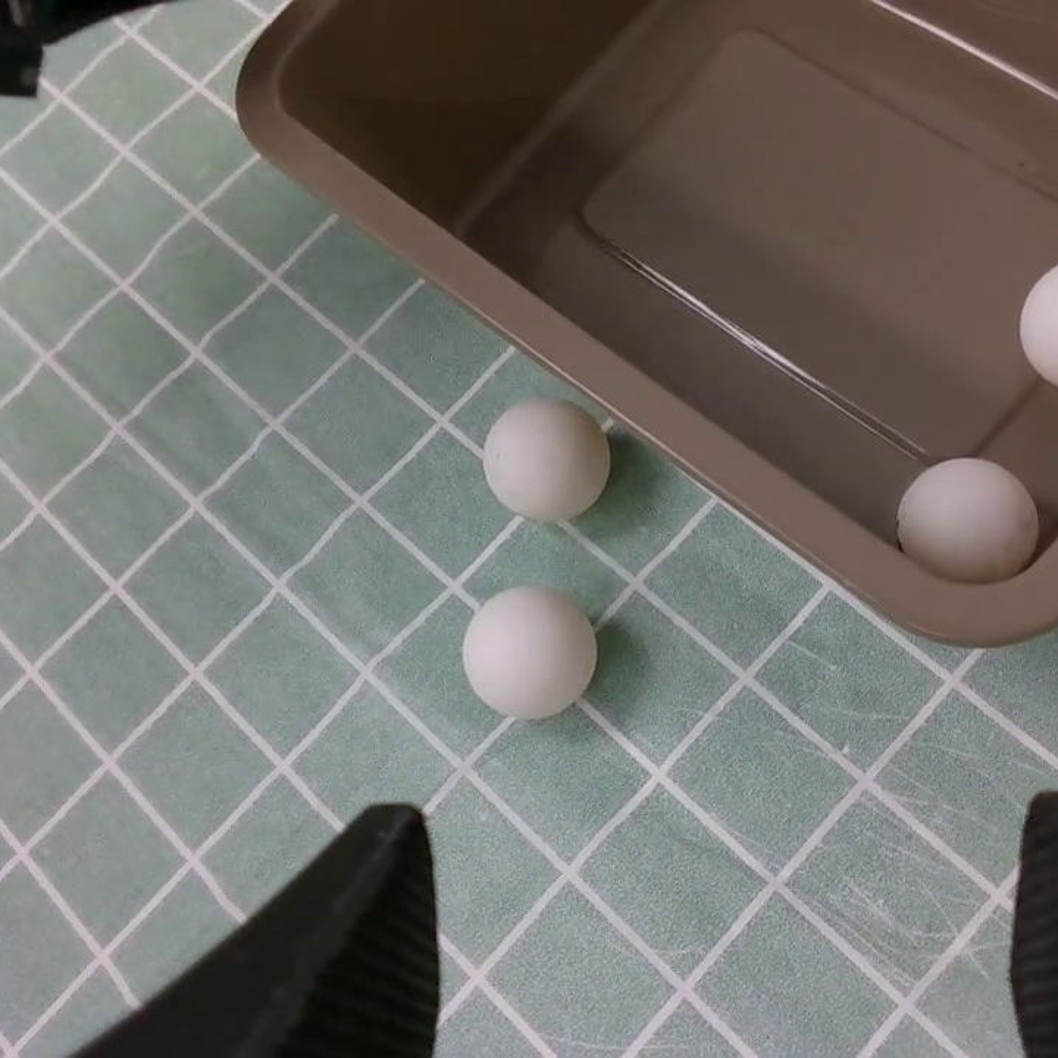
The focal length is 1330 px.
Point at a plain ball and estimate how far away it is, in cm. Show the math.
Pixel: (964, 512)
Endpoints: (898, 520), (1038, 520)
Size in the image = 1038 - 898 = 140 px
Physical size ~ 3.9 cm
Depth = focal length * physical size / size in the image = 1330 * 3.9 / 140 = 37.0 cm
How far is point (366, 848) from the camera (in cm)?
10.4
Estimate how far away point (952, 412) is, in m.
0.419
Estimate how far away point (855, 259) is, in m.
0.446
